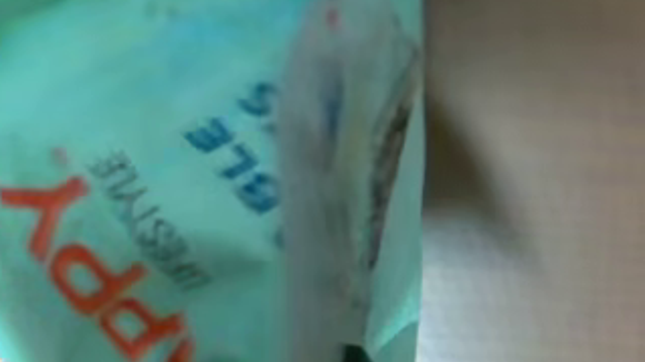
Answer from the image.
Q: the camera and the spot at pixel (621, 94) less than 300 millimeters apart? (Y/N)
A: Y
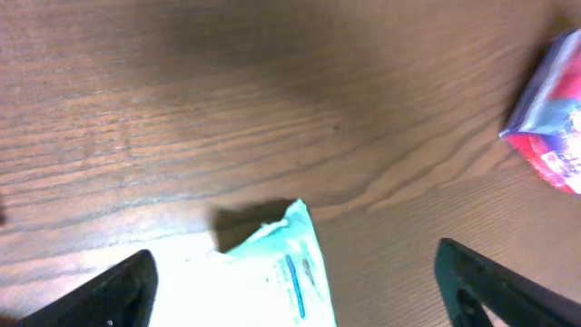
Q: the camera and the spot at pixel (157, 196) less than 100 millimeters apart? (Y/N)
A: N
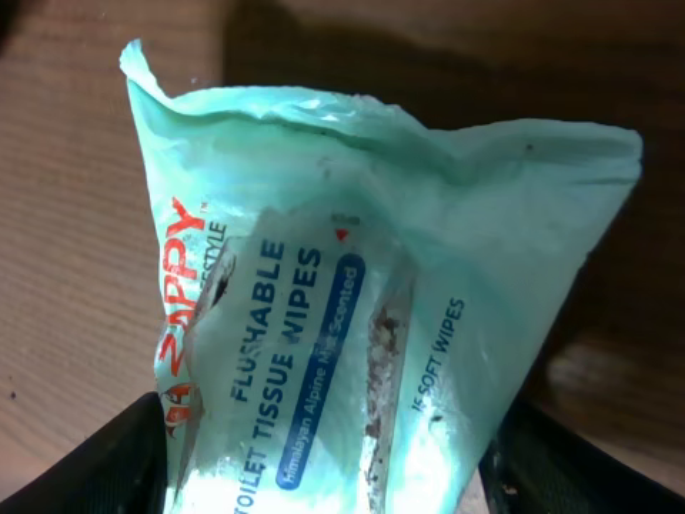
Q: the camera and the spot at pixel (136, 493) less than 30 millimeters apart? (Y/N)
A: N
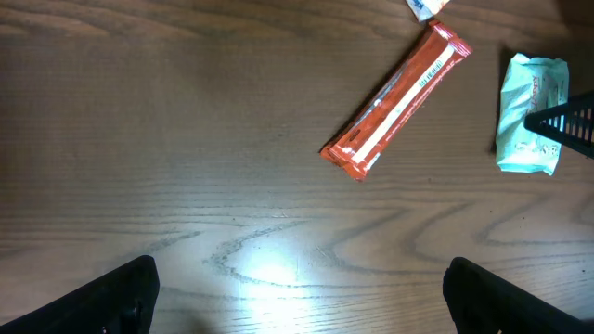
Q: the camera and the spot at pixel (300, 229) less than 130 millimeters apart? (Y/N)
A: N
